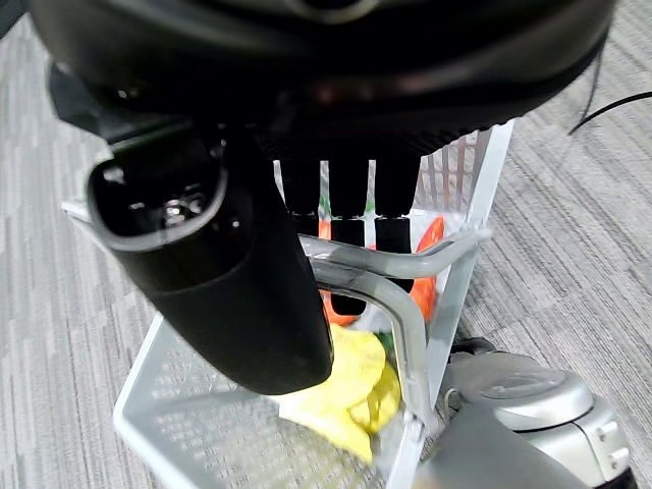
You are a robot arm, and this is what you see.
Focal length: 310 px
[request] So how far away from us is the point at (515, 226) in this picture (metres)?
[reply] I'd say 0.566 metres.
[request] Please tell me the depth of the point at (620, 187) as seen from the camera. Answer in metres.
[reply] Looks like 0.525 metres.
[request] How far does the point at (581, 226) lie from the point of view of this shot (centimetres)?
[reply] Looks like 53.2 centimetres.
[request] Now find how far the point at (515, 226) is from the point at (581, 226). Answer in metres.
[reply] It's about 0.099 metres.
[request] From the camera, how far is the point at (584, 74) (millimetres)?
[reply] Close to 594 millimetres.
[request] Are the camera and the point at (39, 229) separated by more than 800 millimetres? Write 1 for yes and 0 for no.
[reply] 1
